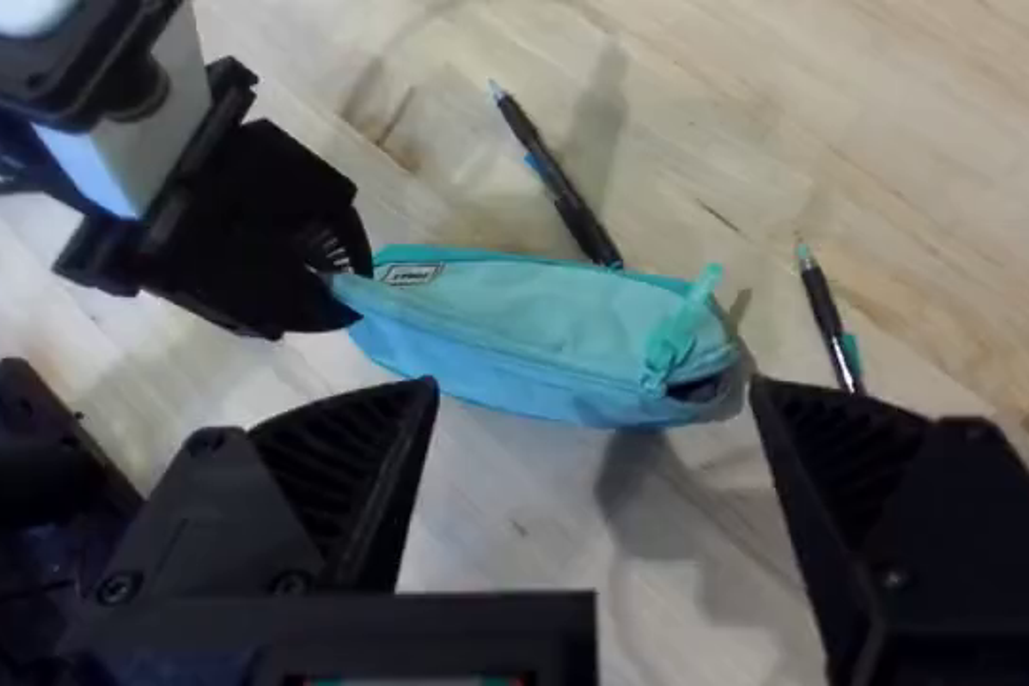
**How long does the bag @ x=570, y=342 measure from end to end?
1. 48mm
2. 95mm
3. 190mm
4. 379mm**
3.

